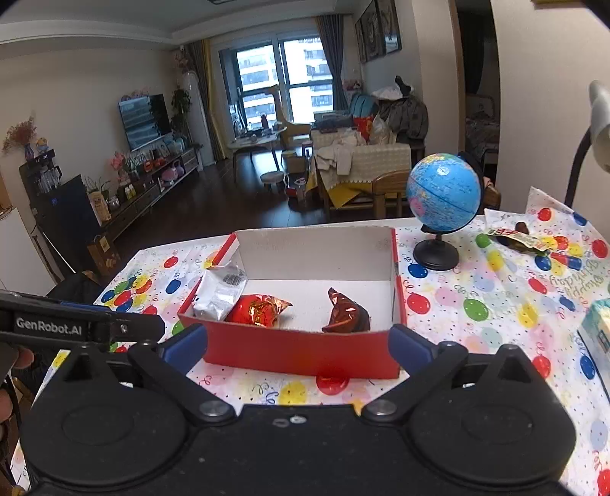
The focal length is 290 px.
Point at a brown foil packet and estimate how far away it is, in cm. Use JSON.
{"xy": [347, 313], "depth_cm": 35.3}
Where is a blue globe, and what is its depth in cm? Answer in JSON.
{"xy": [442, 195], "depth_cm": 39.6}
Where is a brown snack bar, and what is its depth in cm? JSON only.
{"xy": [515, 239], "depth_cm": 46.8}
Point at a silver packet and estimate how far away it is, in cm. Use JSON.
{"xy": [219, 294], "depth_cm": 39.0}
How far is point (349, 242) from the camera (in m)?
0.46
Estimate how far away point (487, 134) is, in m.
2.65
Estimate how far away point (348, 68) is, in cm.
378.6
